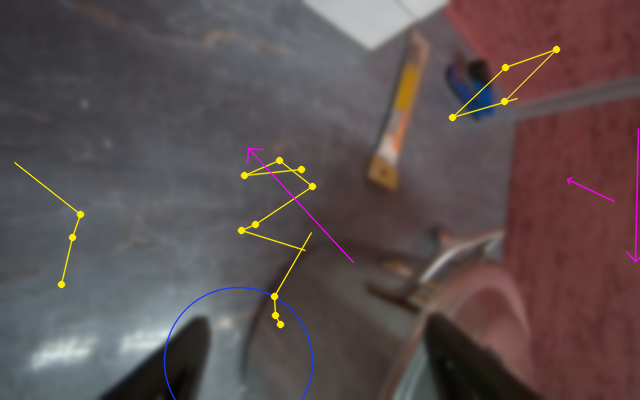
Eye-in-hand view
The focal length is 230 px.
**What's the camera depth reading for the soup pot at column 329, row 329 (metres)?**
0.178 metres

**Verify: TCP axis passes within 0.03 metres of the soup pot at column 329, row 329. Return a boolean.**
False

